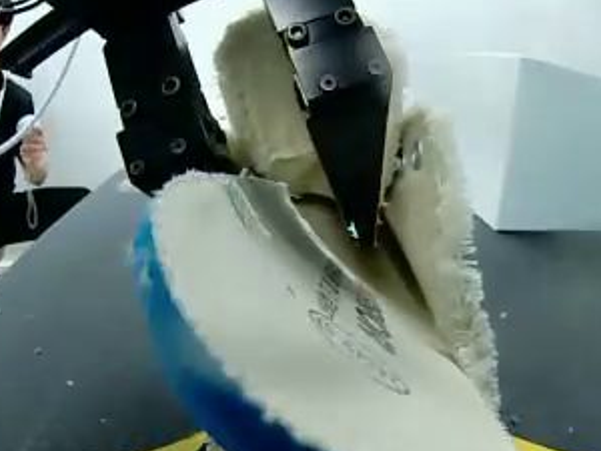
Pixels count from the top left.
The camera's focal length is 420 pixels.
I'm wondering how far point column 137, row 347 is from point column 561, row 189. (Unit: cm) 33.3
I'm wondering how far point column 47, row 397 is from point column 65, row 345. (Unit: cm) 3.7
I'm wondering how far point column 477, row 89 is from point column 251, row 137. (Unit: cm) 28.4
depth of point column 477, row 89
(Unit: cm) 32.9
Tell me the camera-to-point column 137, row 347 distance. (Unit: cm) 18.1
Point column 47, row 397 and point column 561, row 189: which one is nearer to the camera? point column 47, row 397
